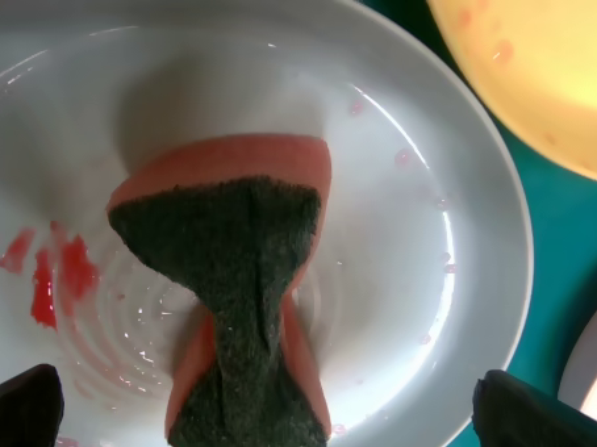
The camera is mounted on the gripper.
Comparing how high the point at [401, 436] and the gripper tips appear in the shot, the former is lower.
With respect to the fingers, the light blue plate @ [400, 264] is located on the right.
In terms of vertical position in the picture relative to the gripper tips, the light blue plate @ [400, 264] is further up.
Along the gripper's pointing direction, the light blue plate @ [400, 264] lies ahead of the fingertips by 4.6 cm.
